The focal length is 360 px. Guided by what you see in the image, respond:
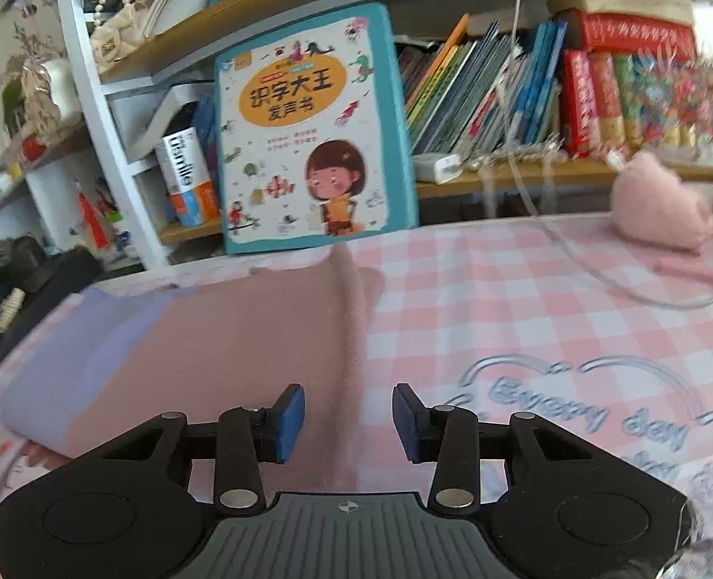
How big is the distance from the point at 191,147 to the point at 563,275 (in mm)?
502

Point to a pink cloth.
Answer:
(260, 331)

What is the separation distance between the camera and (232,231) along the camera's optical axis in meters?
0.455

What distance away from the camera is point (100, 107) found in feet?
1.322

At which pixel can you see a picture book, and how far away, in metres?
[309,130], 0.391 metres

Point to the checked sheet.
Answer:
(530, 312)

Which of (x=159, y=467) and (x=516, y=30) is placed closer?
(x=159, y=467)

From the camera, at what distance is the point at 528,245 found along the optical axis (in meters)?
0.309

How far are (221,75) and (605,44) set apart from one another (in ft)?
1.710

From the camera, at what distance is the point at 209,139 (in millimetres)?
495

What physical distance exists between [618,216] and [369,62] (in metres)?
0.302

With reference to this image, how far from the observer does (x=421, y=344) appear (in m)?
0.232

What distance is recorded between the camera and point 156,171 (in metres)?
0.543

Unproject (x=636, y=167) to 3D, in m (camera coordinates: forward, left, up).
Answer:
(0.242, -0.249, 0.111)

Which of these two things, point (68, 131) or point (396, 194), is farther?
point (68, 131)

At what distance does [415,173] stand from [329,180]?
98mm

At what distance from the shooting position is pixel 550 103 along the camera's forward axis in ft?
1.223

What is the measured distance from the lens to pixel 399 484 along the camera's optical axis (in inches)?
5.85

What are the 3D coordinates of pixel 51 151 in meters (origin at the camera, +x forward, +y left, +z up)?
(0.545, 0.656, 0.312)

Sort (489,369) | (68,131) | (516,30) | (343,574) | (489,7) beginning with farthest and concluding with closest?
(68,131) → (489,7) → (516,30) → (489,369) → (343,574)
